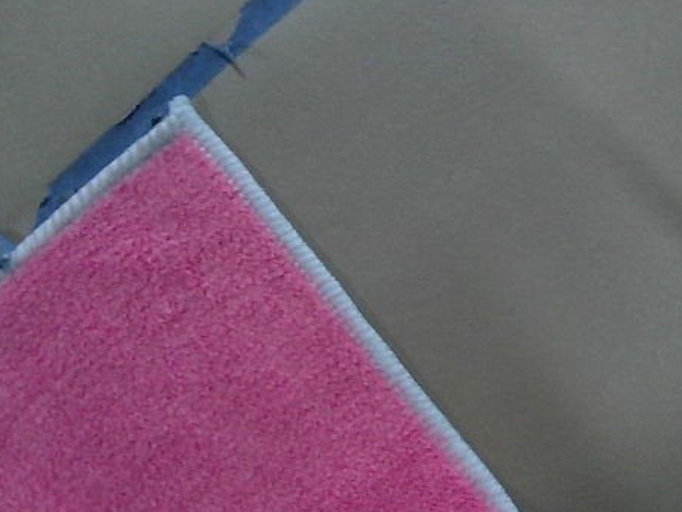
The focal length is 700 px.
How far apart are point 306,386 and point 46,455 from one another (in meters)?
0.086

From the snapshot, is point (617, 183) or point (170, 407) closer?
point (617, 183)

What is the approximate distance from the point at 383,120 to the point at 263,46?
4.2 cm

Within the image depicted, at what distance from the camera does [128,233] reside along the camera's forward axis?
0.214 m

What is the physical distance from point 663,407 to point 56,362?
179mm

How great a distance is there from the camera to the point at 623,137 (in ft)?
0.613

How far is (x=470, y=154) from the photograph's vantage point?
196 millimetres

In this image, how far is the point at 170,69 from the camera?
21.2cm

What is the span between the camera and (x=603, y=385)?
192mm

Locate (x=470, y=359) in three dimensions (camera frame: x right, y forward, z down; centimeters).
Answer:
(3.7, 19.9, 2.9)

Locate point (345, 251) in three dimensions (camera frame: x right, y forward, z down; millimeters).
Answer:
(1, 204, -1)

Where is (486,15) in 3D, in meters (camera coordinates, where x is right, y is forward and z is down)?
(0.041, 0.193, -0.067)

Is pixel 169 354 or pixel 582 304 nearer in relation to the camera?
pixel 582 304

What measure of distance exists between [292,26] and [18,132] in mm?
92

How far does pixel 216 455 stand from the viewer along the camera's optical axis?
0.701 ft

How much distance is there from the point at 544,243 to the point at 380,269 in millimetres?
47

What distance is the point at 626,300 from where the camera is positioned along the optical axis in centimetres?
18.9

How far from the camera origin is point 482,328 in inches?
7.78

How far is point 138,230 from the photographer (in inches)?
8.42

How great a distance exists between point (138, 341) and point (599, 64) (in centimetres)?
15.5

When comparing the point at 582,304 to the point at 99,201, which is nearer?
the point at 582,304
